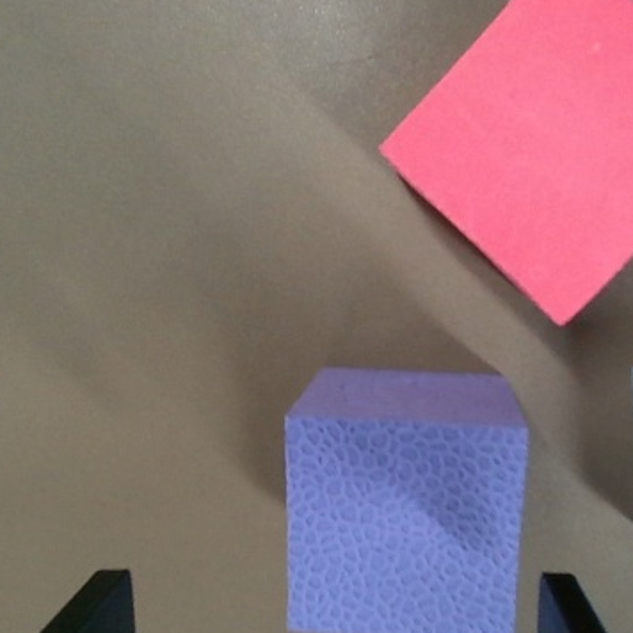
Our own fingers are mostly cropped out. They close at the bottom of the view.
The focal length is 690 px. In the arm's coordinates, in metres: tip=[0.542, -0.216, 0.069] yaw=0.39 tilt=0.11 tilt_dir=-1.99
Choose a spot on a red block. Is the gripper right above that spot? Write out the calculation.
Red block: pixel (569, 176)
Going straight down, the gripper lands at: (343, 580)
Error right in the picture ≈ 0.055 m
Error up in the picture ≈ 0.100 m
Picture right, in the arm's axes = (cos(yaw), sin(yaw)) = (cos(0.39), sin(0.39)) = (0.925, 0.380)
Picture up, in the arm's axes = (-sin(yaw), cos(yaw)) = (-0.380, 0.925)
Move = error right · picture right + error up · picture up = 0.055 · (0.925, 0.380) + 0.100 · (-0.380, 0.925) = (0.013, 0.113) m
New position = tip + move = (0.542, -0.216) + (0.013, 0.113) = (0.555, -0.103) m
Distance to move = √(0.013² + 0.113²) = 0.114 m
Lined up (within 0.02 m)? 0.114 ≥ 0.02, so no
